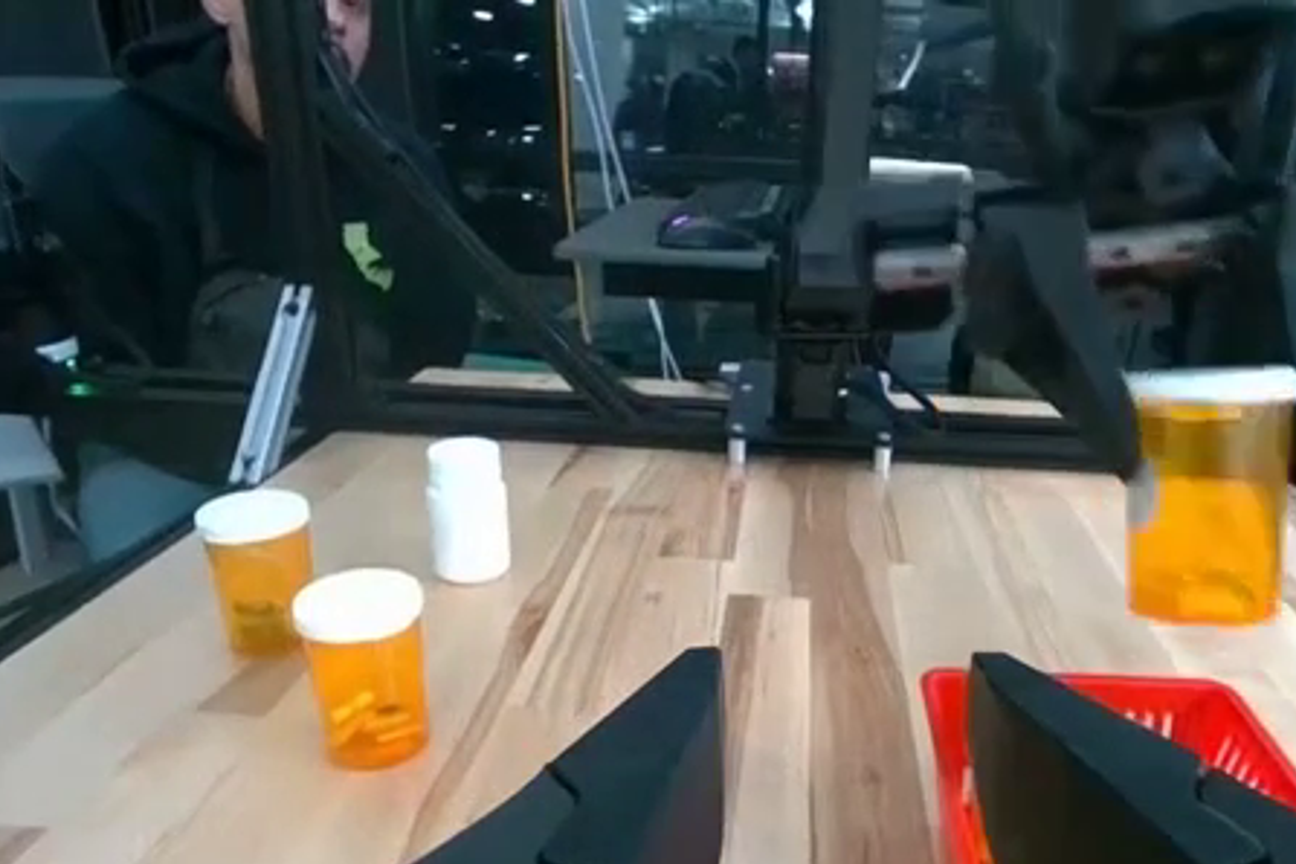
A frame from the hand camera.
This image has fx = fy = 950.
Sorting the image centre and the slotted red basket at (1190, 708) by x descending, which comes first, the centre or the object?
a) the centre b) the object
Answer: b
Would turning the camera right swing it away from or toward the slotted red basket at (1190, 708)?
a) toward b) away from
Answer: a
